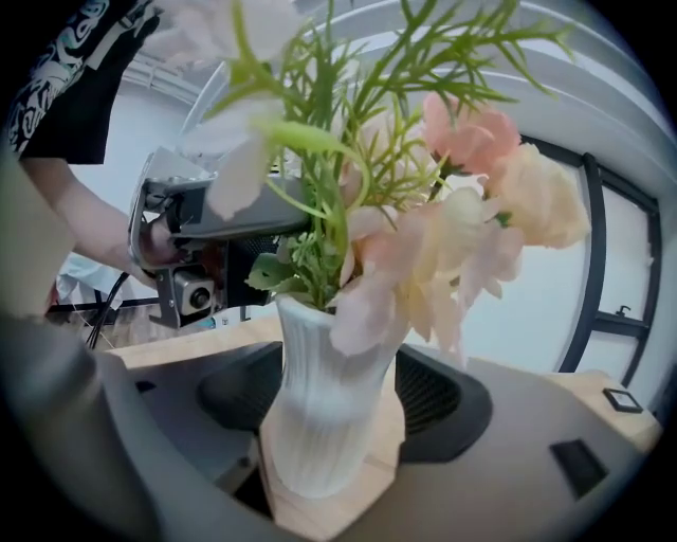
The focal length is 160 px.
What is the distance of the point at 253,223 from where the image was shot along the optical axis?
7.0 cm

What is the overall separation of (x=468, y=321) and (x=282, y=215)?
0.98 meters

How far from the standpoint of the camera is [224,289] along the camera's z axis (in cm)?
12.3

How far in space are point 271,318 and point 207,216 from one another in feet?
1.70

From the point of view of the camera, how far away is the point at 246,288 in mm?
130

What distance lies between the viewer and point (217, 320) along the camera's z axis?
139.0 centimetres

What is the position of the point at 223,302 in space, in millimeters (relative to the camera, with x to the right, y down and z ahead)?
(-106, 31, 126)

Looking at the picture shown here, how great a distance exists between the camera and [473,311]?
668 mm

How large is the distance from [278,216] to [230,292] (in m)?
0.10

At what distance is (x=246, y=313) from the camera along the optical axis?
1578 millimetres

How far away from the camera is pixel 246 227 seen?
0.230 ft

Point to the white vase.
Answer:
(317, 349)

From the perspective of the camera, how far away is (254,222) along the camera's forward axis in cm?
7.0

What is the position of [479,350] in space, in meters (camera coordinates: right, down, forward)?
(0.743, 0.439, 0.628)
